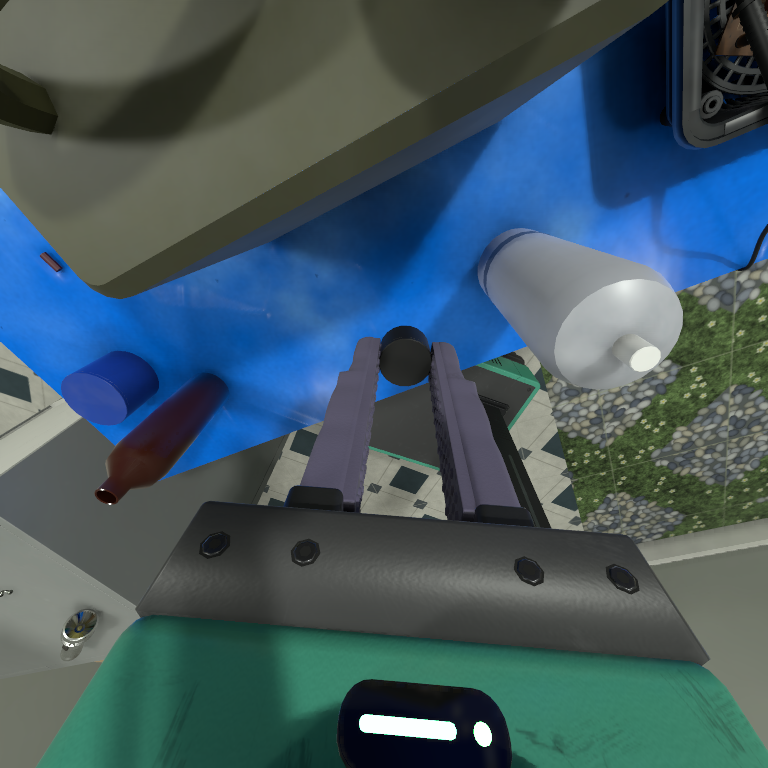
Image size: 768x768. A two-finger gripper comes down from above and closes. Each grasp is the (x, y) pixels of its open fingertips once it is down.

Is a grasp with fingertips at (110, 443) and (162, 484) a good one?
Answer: Yes

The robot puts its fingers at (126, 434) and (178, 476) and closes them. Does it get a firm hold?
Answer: No

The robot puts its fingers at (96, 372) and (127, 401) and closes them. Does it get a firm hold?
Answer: No

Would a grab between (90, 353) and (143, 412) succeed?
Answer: Yes

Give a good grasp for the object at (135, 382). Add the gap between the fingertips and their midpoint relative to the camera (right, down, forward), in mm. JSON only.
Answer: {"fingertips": [[81, 354], [148, 413]], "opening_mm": 86, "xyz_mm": [-296, 1, 367]}

